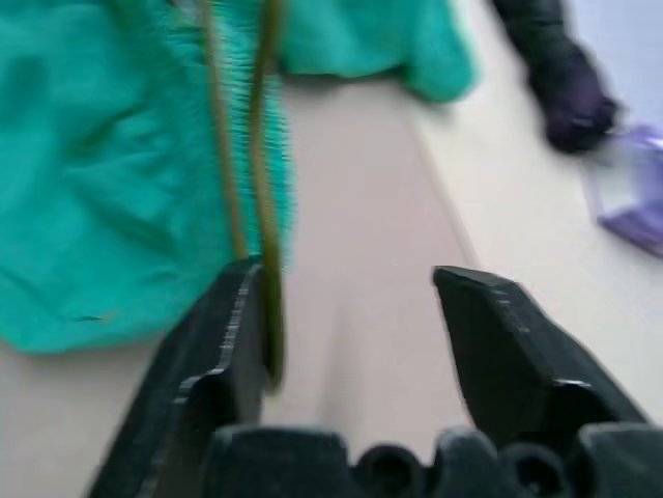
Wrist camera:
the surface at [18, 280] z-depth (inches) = 6
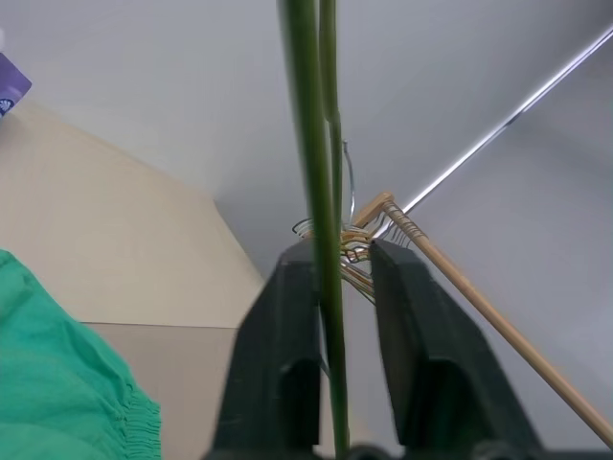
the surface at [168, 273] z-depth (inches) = 20
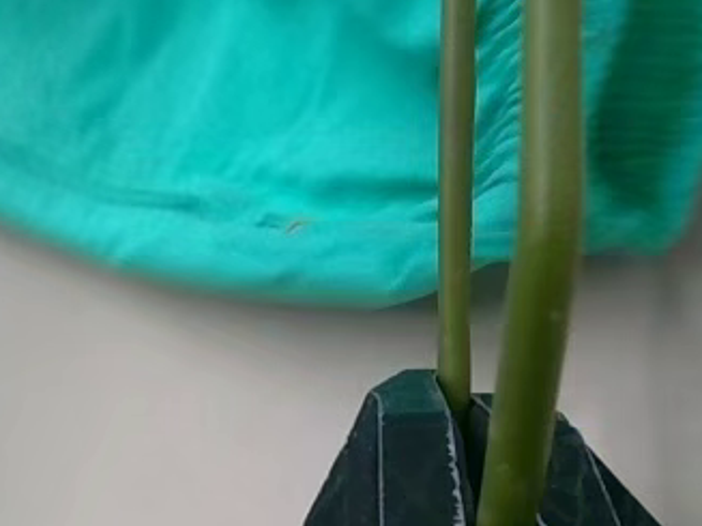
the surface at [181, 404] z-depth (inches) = 7
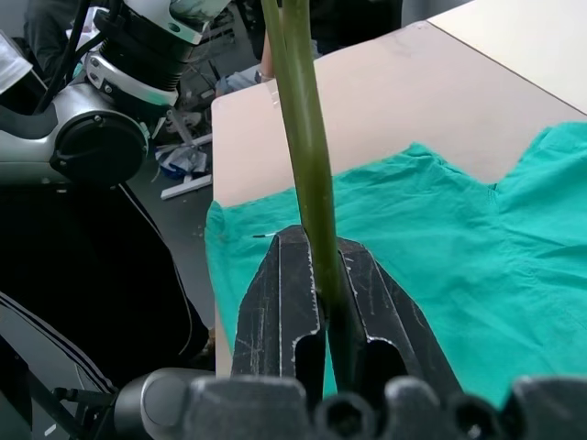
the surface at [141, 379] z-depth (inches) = 16
